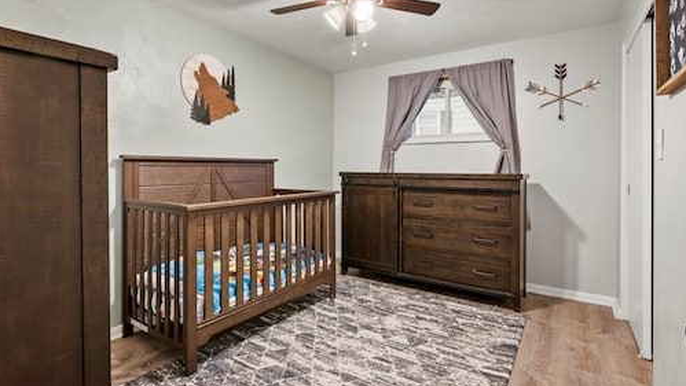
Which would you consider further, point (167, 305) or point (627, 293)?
point (627, 293)

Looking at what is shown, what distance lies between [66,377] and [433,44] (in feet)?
11.8

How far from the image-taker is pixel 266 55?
11.7ft

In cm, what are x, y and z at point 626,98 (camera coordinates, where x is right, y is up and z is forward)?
(192, 65, 265)

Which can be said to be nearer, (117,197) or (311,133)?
(117,197)

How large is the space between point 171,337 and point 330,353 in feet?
2.96

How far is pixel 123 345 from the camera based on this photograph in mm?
2307

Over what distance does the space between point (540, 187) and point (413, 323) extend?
1.75m

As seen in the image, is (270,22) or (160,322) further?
(270,22)

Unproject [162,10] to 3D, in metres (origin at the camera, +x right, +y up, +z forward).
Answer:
(-1.30, 1.32, 2.62)

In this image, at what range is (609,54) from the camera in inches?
122

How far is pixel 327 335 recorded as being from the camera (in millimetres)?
2461

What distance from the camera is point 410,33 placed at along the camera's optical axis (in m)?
3.22

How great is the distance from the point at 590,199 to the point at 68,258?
3607 millimetres

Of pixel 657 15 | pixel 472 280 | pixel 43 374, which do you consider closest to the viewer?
pixel 43 374

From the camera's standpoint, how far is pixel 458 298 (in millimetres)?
3213

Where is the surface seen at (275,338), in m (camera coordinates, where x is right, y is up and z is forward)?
(-0.43, -0.91, 2.40)

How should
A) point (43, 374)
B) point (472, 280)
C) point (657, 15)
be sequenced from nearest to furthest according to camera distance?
point (43, 374), point (657, 15), point (472, 280)

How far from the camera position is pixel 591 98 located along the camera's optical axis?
3168 mm

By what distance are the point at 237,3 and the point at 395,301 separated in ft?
8.35

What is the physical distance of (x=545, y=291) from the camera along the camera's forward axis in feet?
11.3

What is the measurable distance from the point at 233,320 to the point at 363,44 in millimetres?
2612

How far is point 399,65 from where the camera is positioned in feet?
13.4
